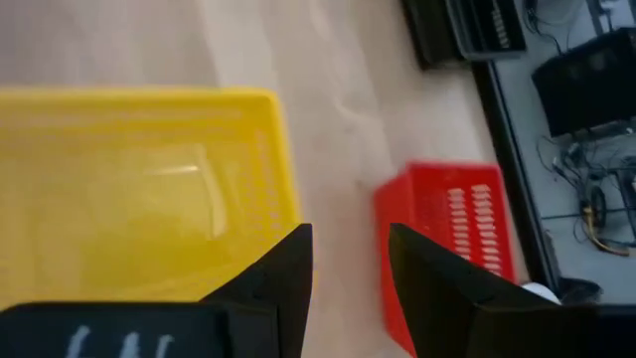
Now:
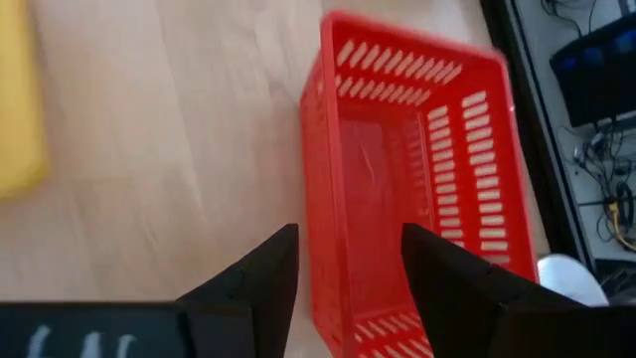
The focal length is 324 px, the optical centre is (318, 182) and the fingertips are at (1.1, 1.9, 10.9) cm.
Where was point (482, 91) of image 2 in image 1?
[484, 184]
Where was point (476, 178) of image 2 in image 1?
[481, 236]
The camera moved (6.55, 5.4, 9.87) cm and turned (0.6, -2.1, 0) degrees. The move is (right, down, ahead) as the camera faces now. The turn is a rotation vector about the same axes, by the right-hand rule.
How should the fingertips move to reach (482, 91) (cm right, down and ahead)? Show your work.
In image 1: (484, 184)
Lens distortion: small
Without the rotation = (484, 184) rotated by (-0.6, 2.1, 0) degrees = (499, 187)
Shift in y = 187 - 91 = 96 px
Pixels from centre = 187 - 182 = 5 px
Depth = (focal length · move down - pixels from centre · move ahead) / shift = (324 · 5.4 - 5 · 9.87) / 96 = (1749.6 - 49.35) / 96 = 1700.25 / 96 = 17.7 cm
Right of the camera = (x - centre x) · depth / focal length = (482 - 318) · 17.7 / 324 = 9.0 cm
Down from the camera = (y - centre y) · depth / focal length = (91 - 182) · 17.7 / 324 = -5.0 cm
Offset = (right, down, depth) - fingertips = (9.0, -5.0, 17.7) - (1.1, 1.9, 10.9) = (7.9, -6.9, 6.8) cm
If I closed now, would that point be between the fingertips? no
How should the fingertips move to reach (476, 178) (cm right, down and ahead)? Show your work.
In image 1: (481, 236)
Lens distortion: small
Without the rotation = (481, 236) rotated by (-0.6, 2.1, 0) degrees = (496, 241)
Shift in y = 241 - 178 = 63 px
Pixels from centre = 241 - 182 = 59 px
Depth = (focal length · move down - pixels from centre · move ahead) / shift = (324 · 5.4 - 59 · 9.87) / 63 = (1749.6 - 582.33) / 63 = 1167.27 / 63 = 18.5 cm
Right of the camera = (x - centre x) · depth / focal length = (476 - 318) · 18.5 / 324 = 9.0 cm
Down from the camera = (y - centre y) · depth / focal length = (178 - 182) · 18.5 / 324 = -0.2 cm
Offset = (right, down, depth) - fingertips = (9.0, -0.2, 18.5) - (1.1, 1.9, 10.9) = (7.9, -2.1, 7.6) cm
If I closed now, would that point be between the fingertips? no
